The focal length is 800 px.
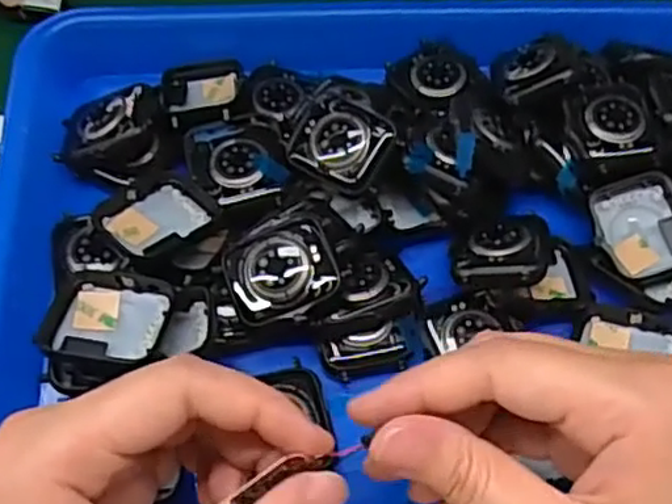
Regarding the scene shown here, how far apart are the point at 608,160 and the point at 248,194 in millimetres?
146

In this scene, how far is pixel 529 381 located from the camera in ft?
0.638

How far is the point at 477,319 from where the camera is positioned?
303 mm

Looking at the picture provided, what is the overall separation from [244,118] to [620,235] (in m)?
0.164

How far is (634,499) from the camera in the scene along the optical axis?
18.3cm

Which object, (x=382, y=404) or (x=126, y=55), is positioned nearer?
(x=382, y=404)

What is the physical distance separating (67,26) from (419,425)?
256mm

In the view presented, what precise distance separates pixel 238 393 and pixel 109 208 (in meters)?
0.138

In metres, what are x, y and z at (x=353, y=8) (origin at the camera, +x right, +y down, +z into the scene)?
(0.010, -0.130, 0.436)

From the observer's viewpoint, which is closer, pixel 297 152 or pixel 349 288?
pixel 349 288

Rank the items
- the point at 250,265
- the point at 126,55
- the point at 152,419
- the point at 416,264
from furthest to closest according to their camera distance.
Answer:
the point at 126,55
the point at 416,264
the point at 250,265
the point at 152,419

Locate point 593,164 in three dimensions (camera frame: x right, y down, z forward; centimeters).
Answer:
(10.5, -3.5, 32.5)

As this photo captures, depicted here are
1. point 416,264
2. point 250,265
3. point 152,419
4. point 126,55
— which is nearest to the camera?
point 152,419

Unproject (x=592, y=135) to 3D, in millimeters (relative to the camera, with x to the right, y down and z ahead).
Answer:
(105, -47, 326)

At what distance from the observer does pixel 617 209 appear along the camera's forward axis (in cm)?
32.8

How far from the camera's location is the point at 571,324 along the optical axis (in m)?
0.308

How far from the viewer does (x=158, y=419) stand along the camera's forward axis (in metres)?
0.192

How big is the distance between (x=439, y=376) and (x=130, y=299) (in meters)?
0.133

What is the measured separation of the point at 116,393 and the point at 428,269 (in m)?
0.164

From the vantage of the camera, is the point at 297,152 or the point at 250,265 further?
the point at 297,152

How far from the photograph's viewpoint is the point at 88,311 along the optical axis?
0.287 m

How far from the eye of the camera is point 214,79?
0.374 metres

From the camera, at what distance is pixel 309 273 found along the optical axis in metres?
0.292
